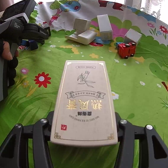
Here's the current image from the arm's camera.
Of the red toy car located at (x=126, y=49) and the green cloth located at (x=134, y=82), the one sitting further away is the red toy car.
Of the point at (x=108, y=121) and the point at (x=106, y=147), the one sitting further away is the point at (x=106, y=147).
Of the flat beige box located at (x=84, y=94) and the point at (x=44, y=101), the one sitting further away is the point at (x=44, y=101).
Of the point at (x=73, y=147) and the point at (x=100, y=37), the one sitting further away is the point at (x=100, y=37).
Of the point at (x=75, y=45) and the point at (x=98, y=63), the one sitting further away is the point at (x=75, y=45).
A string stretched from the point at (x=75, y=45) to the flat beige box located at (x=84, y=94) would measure 0.195 m.
